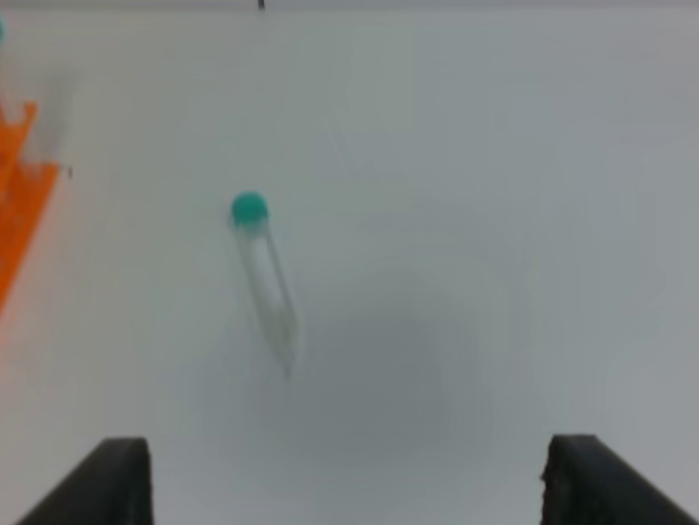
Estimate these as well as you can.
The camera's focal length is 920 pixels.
> How far to go forward till I'm level with the test tube? I need it in millimeters. No need to be exact. Leave out the unit.
383
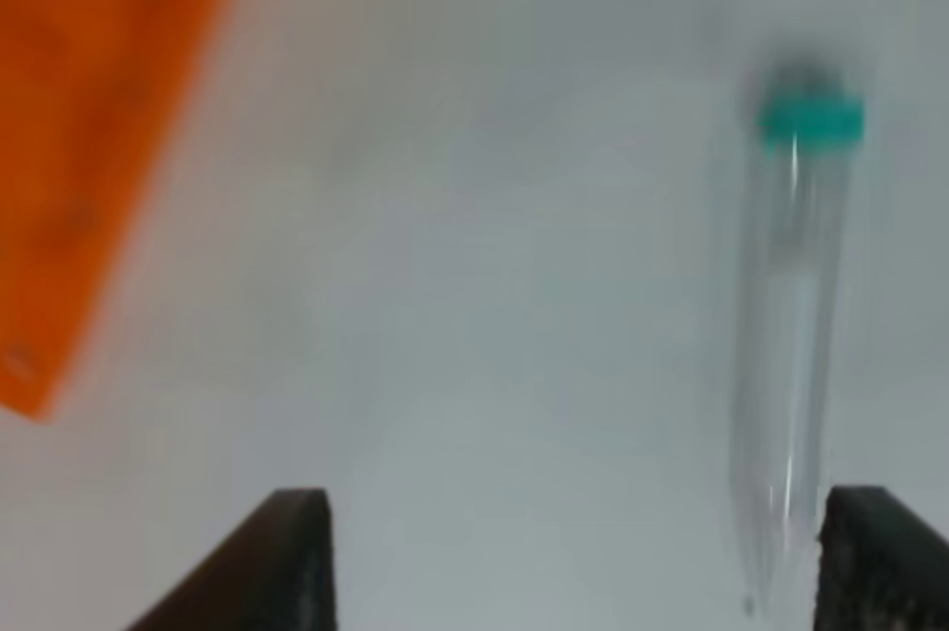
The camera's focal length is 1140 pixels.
> How far to go forward till I'm level with the test tube? I need it in millimeters. No need to be exact. Leave out the unit.
127
